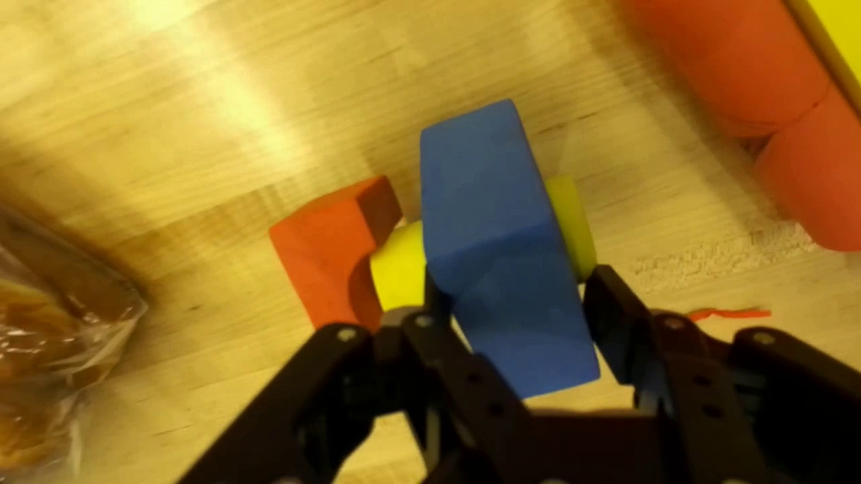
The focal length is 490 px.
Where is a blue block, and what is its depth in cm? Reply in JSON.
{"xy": [494, 244], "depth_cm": 13.7}
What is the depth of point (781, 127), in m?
0.191
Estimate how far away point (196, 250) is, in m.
0.285
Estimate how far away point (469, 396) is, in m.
0.090
